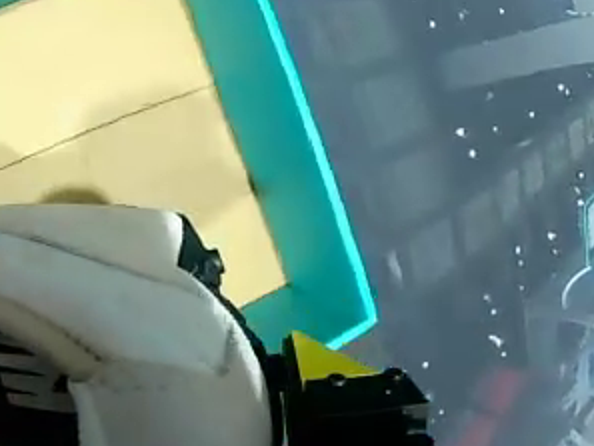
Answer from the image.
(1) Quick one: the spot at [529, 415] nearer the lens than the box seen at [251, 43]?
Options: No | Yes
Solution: No
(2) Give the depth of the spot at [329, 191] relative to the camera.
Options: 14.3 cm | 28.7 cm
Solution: 28.7 cm
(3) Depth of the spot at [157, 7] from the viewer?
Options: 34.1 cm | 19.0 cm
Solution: 34.1 cm
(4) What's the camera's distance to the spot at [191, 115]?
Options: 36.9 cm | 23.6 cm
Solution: 36.9 cm
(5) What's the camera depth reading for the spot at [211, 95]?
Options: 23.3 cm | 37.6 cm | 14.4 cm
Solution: 37.6 cm
